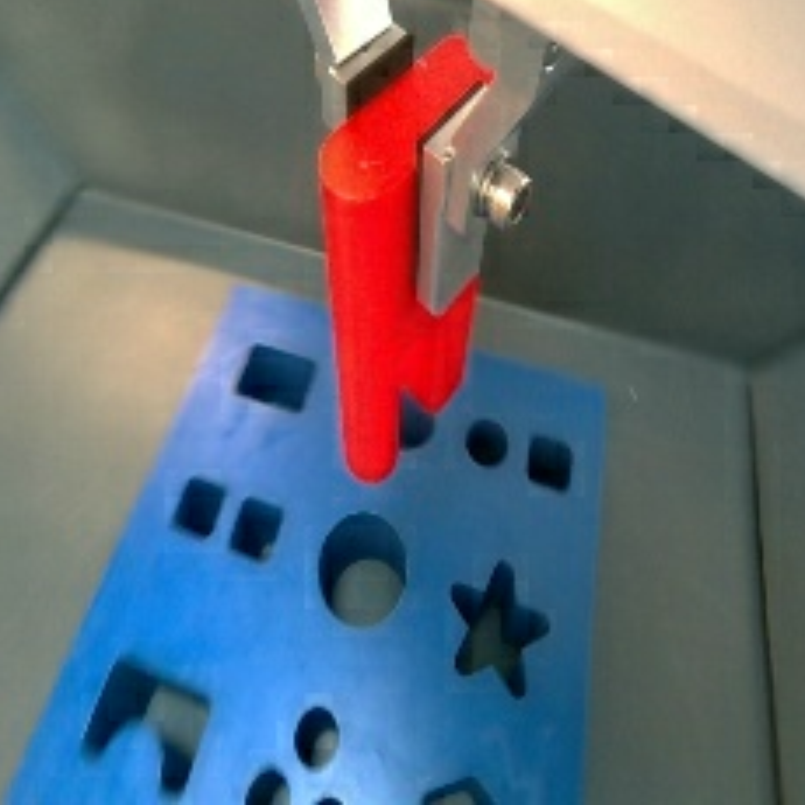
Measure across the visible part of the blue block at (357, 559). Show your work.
Physical size: about 23.0 cm
Edges: (121, 545), (592, 573)
Size in the image = sqrt((592 - 121)^2 + (573 - 545)^2) = 472 px
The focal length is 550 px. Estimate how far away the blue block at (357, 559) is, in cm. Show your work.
Depth = focal length * physical size / size in the image = 550 * 23.0 / 472 = 26.8 cm
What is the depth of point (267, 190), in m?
0.41
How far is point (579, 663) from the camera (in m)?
0.24
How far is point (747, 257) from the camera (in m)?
0.33
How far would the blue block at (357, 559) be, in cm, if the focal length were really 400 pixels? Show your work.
Depth = focal length * physical size / size in the image = 400 * 23.0 / 472 = 19.5 cm
